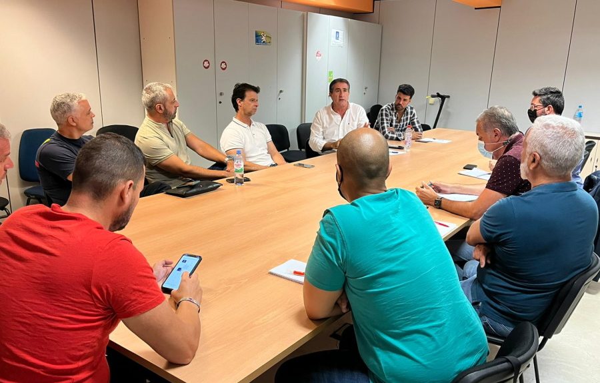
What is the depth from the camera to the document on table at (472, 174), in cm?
350.7
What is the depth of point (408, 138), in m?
4.369
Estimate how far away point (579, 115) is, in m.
6.234
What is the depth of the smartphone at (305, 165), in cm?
367.8
